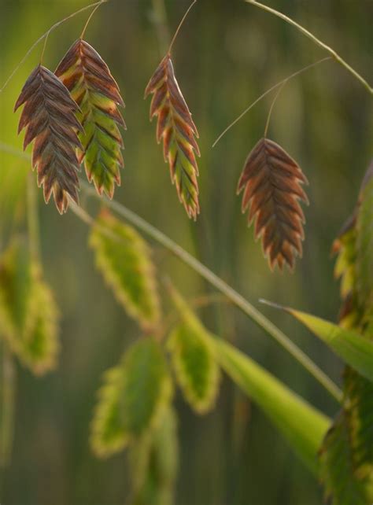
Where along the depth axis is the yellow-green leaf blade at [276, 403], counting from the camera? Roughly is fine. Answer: The distance from the camera to the yellow-green leaf blade at [276, 403] is 28 cm.
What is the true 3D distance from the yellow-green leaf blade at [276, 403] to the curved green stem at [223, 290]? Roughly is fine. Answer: The estimated distance from the curved green stem at [223, 290] to the yellow-green leaf blade at [276, 403] is 5 cm.
